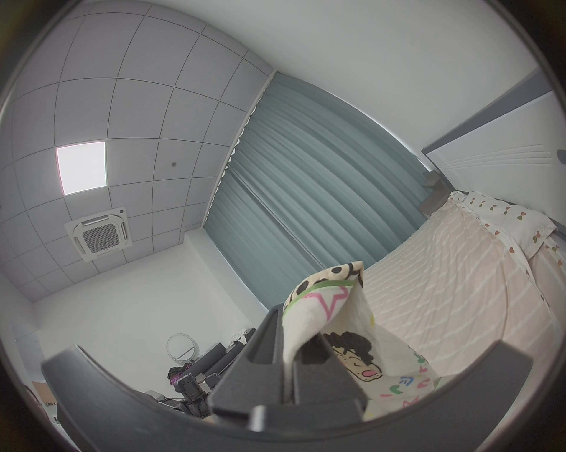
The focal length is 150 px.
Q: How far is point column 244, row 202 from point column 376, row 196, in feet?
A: ~6.3 ft.
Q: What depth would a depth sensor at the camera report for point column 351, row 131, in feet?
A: ~4.6 ft.
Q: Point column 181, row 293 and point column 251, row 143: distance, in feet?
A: ~9.8 ft.
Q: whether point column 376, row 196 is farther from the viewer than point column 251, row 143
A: No.
